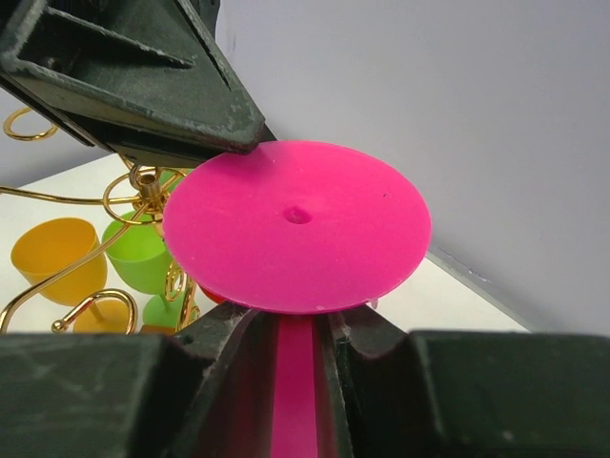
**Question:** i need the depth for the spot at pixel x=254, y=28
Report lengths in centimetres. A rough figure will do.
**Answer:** approximately 77 centimetres

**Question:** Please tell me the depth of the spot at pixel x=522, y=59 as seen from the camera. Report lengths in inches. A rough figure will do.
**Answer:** approximately 17 inches

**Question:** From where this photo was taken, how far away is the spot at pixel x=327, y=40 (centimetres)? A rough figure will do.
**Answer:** approximately 64 centimetres

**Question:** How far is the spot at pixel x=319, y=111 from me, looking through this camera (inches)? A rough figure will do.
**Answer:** approximately 29 inches

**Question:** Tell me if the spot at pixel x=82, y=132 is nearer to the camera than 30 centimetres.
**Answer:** yes

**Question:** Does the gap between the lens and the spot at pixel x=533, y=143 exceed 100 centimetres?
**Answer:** no

